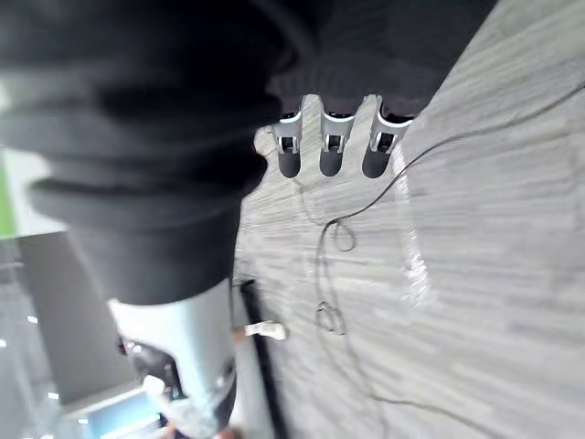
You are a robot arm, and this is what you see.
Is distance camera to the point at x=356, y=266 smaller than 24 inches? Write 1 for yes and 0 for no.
0
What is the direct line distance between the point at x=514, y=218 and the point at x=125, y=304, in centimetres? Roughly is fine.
73 centimetres
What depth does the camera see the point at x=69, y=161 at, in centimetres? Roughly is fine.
6 centimetres
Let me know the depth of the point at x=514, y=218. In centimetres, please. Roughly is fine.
59 centimetres
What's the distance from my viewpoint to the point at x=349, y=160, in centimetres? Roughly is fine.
96 centimetres
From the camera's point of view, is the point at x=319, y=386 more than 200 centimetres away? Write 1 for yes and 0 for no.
0
